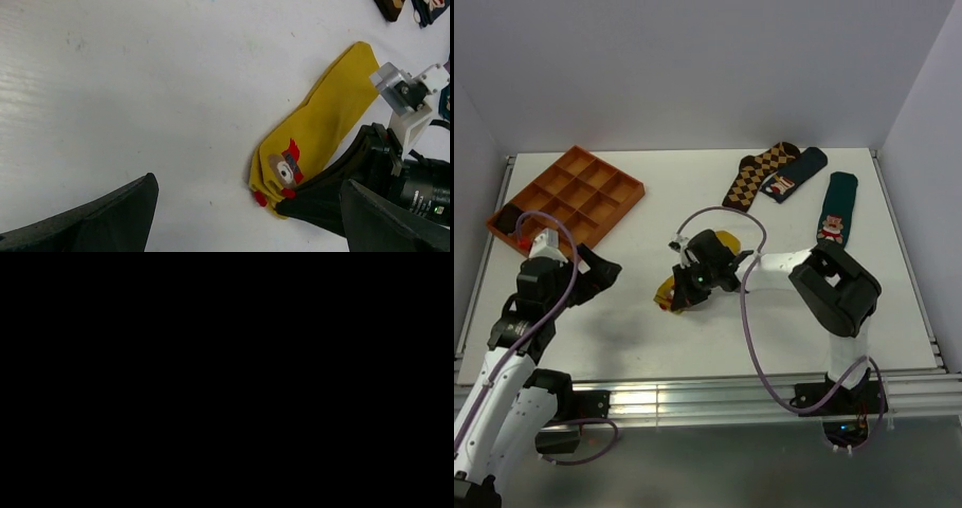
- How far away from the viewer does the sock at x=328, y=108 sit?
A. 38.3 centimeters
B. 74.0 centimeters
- A
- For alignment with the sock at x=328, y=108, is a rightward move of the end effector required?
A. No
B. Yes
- B
